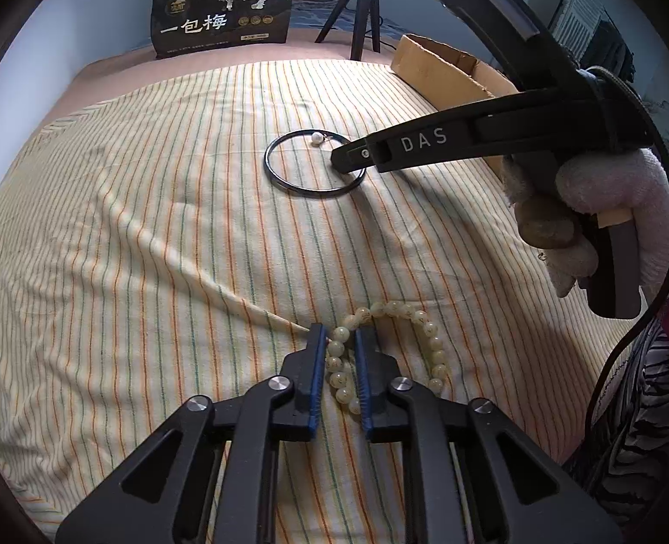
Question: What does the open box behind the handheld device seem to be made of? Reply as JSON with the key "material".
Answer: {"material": "cardboard"}

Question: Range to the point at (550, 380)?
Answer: 12.4 cm

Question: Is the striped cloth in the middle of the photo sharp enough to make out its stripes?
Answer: Yes, the stripes on the cloth are clear enough to make out.

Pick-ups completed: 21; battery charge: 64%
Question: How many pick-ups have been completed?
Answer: 21 pick-ups have been completed.

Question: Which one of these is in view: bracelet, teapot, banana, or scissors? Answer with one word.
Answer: Bracelet

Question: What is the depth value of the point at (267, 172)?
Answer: 15.8 cm

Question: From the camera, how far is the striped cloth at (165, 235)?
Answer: 12.7 cm

